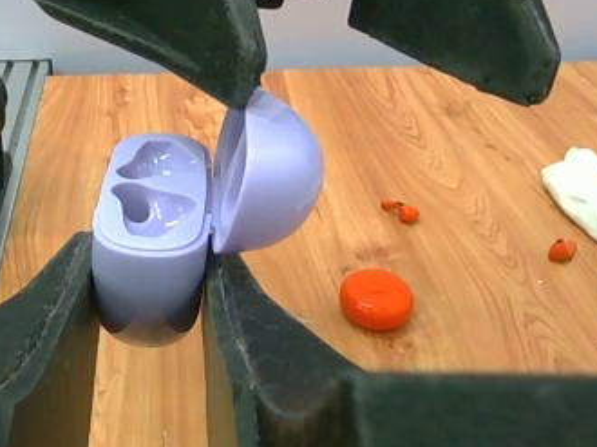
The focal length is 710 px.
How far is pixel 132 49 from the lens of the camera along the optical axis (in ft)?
0.481

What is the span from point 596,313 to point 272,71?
16.66 inches

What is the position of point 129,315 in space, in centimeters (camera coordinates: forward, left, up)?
(12.1, 2.9, -1.6)

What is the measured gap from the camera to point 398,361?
47.6cm

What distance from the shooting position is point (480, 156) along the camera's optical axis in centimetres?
68.4

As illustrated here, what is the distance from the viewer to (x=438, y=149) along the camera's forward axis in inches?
27.16

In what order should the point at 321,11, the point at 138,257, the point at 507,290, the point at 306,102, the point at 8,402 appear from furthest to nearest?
1. the point at 321,11
2. the point at 306,102
3. the point at 507,290
4. the point at 138,257
5. the point at 8,402

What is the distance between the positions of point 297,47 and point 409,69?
131 millimetres

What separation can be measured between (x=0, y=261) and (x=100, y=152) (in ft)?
0.533

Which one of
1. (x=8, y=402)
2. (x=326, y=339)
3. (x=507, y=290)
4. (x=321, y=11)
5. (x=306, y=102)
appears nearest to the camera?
(x=8, y=402)

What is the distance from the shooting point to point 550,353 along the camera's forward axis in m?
0.496

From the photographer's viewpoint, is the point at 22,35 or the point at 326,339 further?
the point at 22,35

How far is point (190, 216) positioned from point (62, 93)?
0.648m

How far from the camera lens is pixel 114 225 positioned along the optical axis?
0.120m

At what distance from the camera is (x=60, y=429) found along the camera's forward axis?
9.1 centimetres

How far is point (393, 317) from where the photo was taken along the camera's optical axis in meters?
0.484

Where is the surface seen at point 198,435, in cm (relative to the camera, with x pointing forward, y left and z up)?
(41.3, 5.9, -12.1)

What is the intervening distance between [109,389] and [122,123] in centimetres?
32.6

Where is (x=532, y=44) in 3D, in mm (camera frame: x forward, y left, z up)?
(162, -51, 40)

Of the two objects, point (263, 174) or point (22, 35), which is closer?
point (263, 174)

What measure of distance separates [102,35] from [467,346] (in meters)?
0.393

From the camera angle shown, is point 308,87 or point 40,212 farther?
point 308,87

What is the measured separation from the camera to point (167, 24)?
14.0 centimetres
